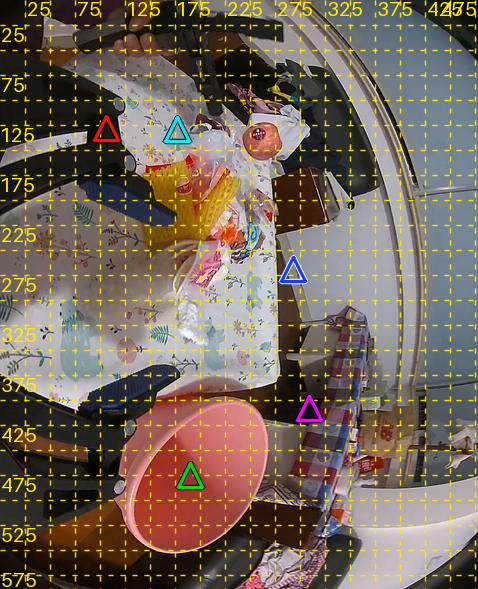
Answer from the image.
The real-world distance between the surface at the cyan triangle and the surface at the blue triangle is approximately 1441 mm.
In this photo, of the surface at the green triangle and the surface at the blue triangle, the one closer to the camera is the surface at the green triangle.
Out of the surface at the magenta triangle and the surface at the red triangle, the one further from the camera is the surface at the magenta triangle.
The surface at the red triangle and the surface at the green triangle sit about 429 mm from each other.
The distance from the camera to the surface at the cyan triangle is 252 mm.
